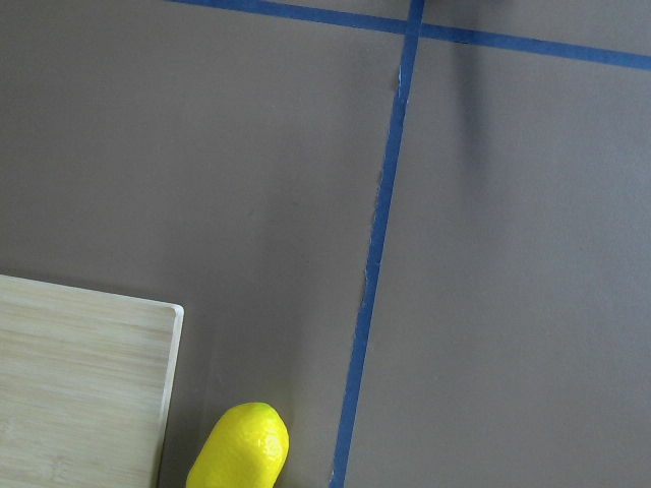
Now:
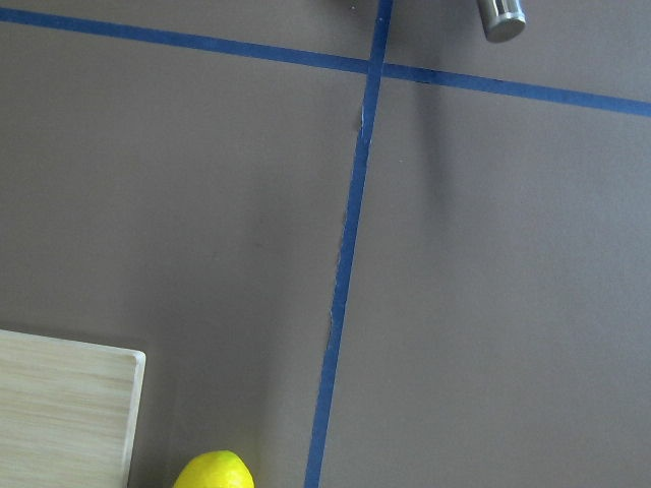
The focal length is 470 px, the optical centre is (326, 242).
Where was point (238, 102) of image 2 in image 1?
[276, 62]
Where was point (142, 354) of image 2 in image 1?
[181, 307]
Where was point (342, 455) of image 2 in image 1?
[374, 412]
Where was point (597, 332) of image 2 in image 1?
[636, 296]
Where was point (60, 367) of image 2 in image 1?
[102, 318]
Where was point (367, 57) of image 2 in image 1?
[405, 17]
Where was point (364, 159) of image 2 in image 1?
[401, 118]
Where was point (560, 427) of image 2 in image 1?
[596, 390]
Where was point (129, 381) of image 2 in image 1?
[168, 333]
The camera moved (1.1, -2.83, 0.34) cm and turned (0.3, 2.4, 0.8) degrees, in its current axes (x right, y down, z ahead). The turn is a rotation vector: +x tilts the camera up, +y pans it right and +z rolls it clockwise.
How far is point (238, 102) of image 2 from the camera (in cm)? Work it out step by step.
Match in image 1: (276, 62)
Lens distortion: small
With the camera's turn undone = (276, 62) rotated by (-0.3, -2.4, -0.8) degrees = (254, 65)
Disparity in y = 65 − 102 = -37 px
Pixels from centre = 65 − 242 = -177 px
Depth = (focal length × move down − pixels from centre × move ahead) ÷ disparity = (470 × (-2.83) − (-177) × 0.34) ÷ (-37) = (-1330.1 − (-60.18)) ÷ (-37) = -1269.92 ÷ (-37) = 34.3 cm
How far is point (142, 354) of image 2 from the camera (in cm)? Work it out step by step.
Match in image 1: (181, 307)
Lens distortion: small
With the camera's turn undone = (181, 307) rotated by (-0.3, -2.4, -0.8) degrees = (160, 313)
Disparity in y = 313 − 354 = -41 px
Pixels from centre = 313 − 242 = 71 px
Depth = (focal length × move down − pixels from centre × move ahead) ÷ disparity = (470 × (-2.83) − 71 × 0.34) ÷ (-41) = (-1330.1 − 24.14) ÷ (-41) = -1354.24 ÷ (-41) = 33.0 cm
